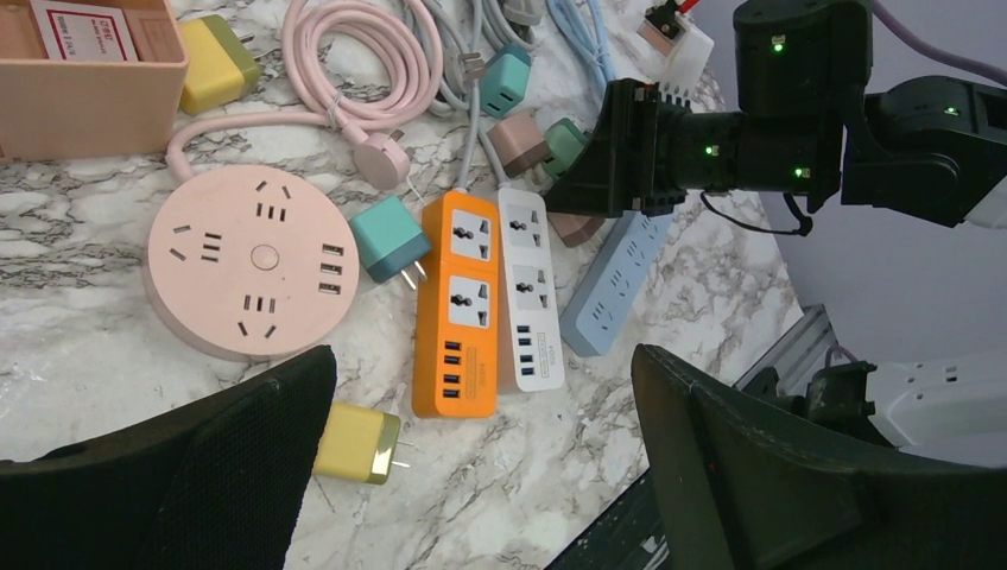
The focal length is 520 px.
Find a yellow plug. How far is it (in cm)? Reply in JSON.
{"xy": [358, 442], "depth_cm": 29.4}
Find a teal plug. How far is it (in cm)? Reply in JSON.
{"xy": [508, 68], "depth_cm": 42.0}
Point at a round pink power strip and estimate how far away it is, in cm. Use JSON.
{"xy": [253, 264], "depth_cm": 27.7}
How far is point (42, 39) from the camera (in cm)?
25.0
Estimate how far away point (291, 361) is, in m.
0.125
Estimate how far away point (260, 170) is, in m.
0.290
